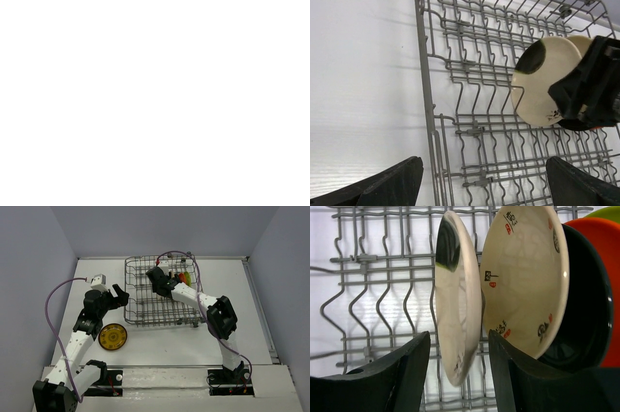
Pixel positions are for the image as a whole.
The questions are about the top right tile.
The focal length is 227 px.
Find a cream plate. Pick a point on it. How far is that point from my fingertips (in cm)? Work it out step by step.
Where the fingertips would meet: at (484, 160), depth ≈ 14.9 cm
Cream plate: at (538, 80), depth ≈ 40.0 cm
Forward = object depth − fingertip depth = 40.0 − 14.9 = 25.1 cm
Right of the fingertips ≈ 8.5 cm
Down from the fingertips ≈ -11.4 cm
Straight-line distance = √(forward² + right² + down²) = √(25.1² + 8.5² + (-11.4)²) = 28.8 cm
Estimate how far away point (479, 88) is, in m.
0.404
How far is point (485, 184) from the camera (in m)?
0.356
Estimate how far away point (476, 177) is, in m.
0.356
